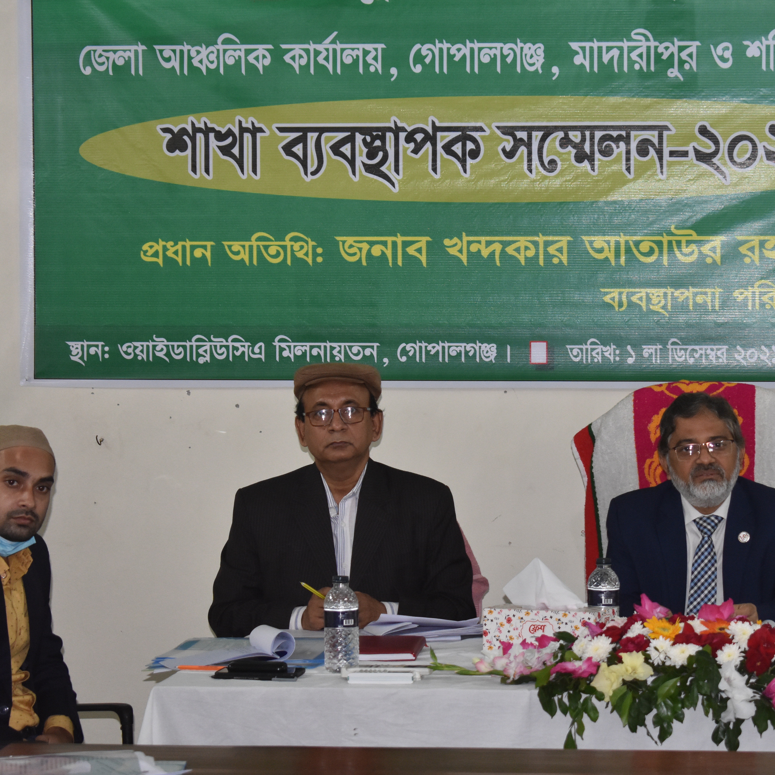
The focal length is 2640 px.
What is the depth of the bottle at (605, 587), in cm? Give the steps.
Edge pixels: (603, 557), (603, 616)
Physical size: about 12.3 cm
Apparent size = 616 - 557 = 59 px
Depth = focal length * physical size / apparent size = 2640 * 12.3 / 59 = 550.4 cm
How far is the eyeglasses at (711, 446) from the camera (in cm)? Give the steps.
Edge pixels: (676, 453), (734, 440)
Physical size: about 12.4 cm
Apparent size = sqrt((734 - 676)^2 + (453 - 440)^2) = 59 px
Depth = focal length * physical size / apparent size = 2640 * 12.4 / 59 = 554.8 cm
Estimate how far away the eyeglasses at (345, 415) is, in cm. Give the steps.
Edge pixels: (304, 416), (374, 410)
Physical size: about 15.0 cm
Apparent size = sqrt((374 - 304)^2 + (416 - 410)^2) = 70 px
Depth = focal length * physical size / apparent size = 2640 * 15.0 / 70 = 565.7 cm
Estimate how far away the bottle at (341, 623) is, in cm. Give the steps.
Edge pixels: (338, 575), (338, 671)
Physical size: about 18.6 cm
Apparent size = 671 - 575 = 96 px
Depth = focal length * physical size / apparent size = 2640 * 18.6 / 96 = 511.5 cm
